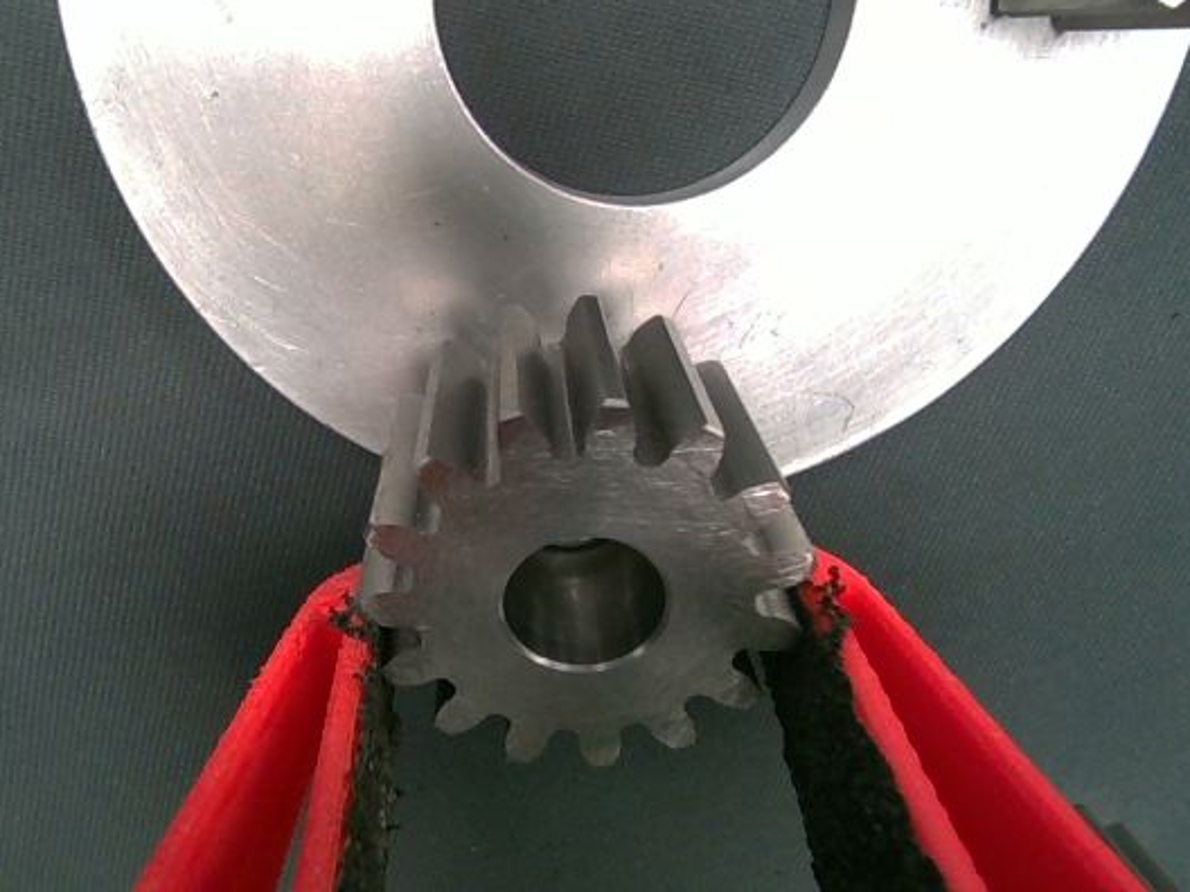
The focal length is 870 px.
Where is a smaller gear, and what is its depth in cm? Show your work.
Position in the image: (582, 580)
Edges: (472, 352), (669, 745)
Size in the image = sqrt((669 - 472)^2 + (745 - 352)^2) = 440 px
Actual size ≈ 4.5 cm
Distance = focal length * actual size / size in the image = 870 * 4.5 / 440 = 8.9 cm
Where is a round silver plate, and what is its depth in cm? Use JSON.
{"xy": [262, 152], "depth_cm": 10.4}
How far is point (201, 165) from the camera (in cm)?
10.4
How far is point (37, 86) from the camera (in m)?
0.107
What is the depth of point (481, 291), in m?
0.111
